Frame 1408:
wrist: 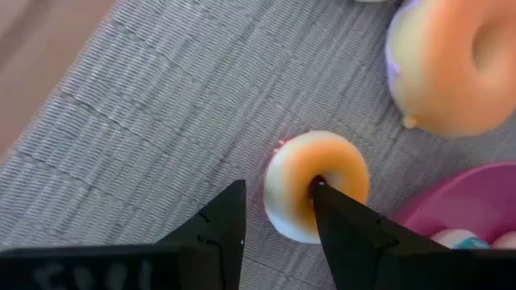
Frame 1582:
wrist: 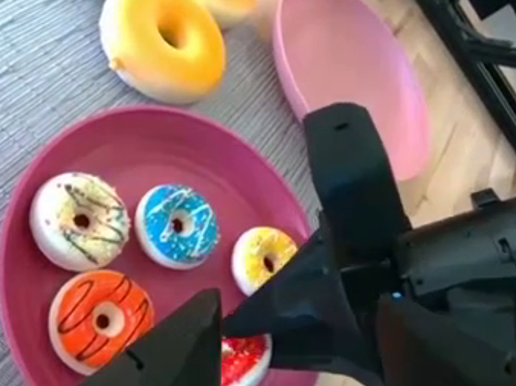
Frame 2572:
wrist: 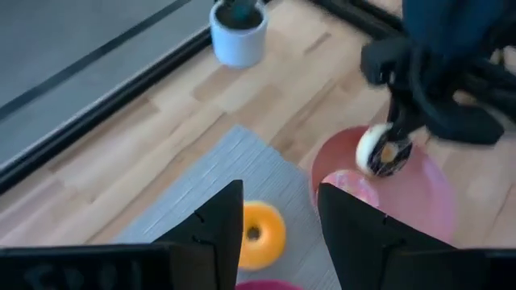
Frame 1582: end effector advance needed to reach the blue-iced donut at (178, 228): 17.2 centimetres.
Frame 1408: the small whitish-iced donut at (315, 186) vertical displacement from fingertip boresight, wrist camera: 0.4 centimetres up.
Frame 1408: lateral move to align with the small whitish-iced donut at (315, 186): 1.2 centimetres right.
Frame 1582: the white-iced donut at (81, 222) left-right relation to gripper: Left.
